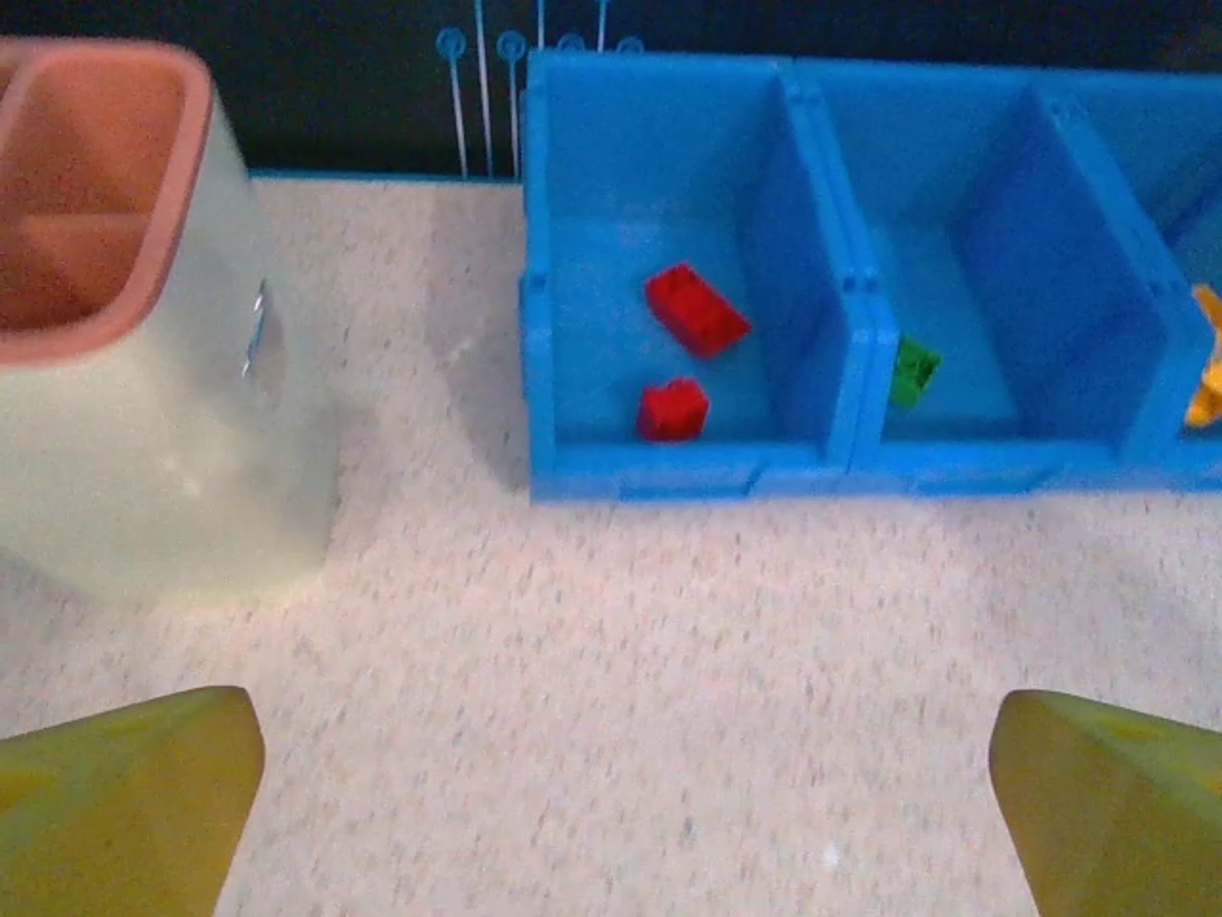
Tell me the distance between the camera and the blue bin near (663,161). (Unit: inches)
The camera sees the blue bin near (663,161) at a depth of 18.2 inches.
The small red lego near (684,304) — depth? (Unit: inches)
The depth of the small red lego near (684,304) is 17.4 inches.
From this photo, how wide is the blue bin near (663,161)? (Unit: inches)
In reality, the blue bin near (663,161) is 6.0 inches wide.
